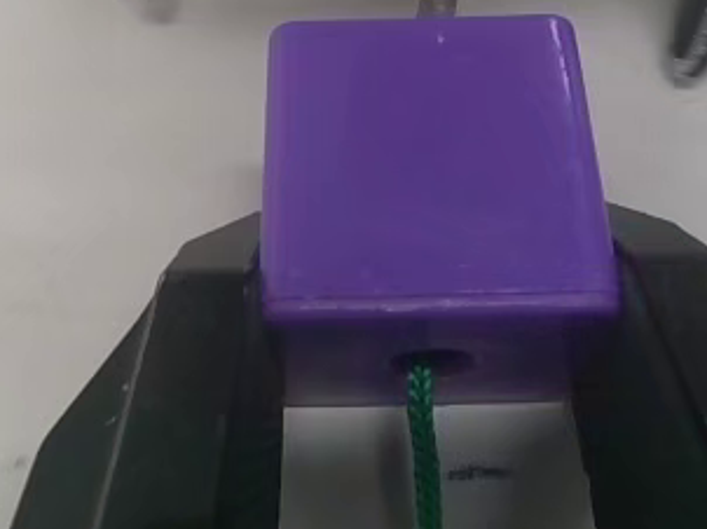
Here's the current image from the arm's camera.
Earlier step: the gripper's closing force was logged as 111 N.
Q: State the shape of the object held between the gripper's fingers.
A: It is a cube-like block with slightly rounded edges.
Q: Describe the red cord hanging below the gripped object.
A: The cord is actually green, not red, and it looks braided.
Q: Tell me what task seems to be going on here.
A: The gripper seems to be handling a block with a cord through it, possibly threading it like a bead.
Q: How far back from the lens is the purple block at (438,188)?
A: 7.8cm
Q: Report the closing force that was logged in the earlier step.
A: 111 N
